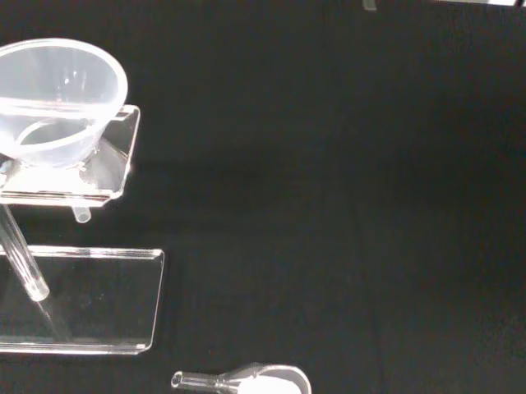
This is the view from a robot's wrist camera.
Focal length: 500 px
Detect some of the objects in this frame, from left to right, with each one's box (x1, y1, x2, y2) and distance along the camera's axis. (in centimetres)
1. clear plastic funnel: [0, 39, 127, 167]; 29.9 cm
2. clear acrylic stand: [0, 105, 164, 355]; 42.9 cm

